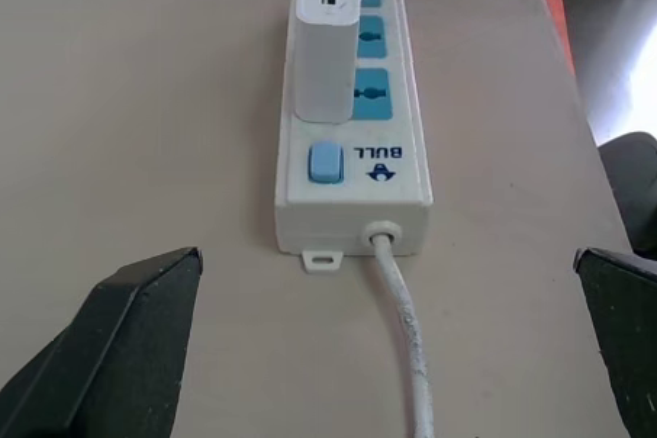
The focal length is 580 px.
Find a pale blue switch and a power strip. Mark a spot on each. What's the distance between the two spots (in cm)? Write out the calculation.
Pale blue switch: pixel (327, 158), depth: about 20.8 cm
Power strip: pixel (353, 184), depth: about 20.4 cm
Gap in the image plane: about 1.3 cm
Depth gap = 20.8 - 20.4 = 0.4 cm
Total distance = sqrt(gap in the image plane^2 + depth gap^2) = sqrt(1.3^2 + 0.4^2) = 1.4 cm
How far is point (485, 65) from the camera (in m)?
0.30
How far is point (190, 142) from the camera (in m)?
0.27
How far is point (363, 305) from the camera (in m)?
0.22
